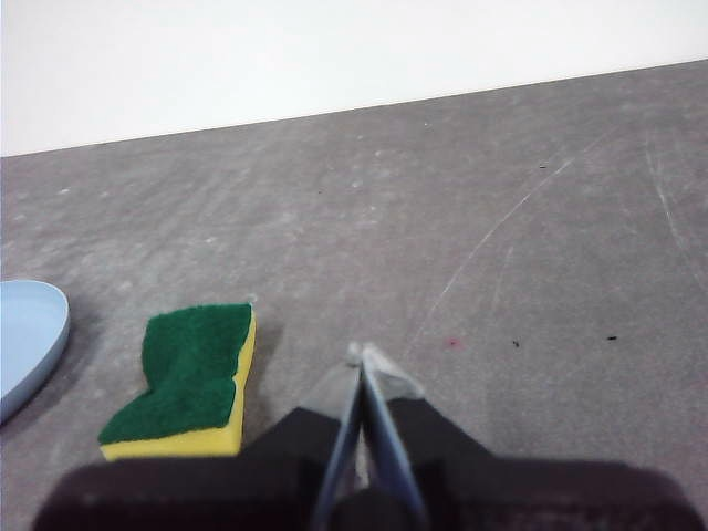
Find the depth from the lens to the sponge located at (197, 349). 28.9 cm
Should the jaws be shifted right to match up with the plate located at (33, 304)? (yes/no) No
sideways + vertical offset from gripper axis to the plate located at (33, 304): Left 26.6 cm; down 10.5 cm
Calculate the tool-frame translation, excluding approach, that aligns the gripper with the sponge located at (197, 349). Left 9.5 cm; down 7.8 cm
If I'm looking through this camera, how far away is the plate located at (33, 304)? 40.6 cm
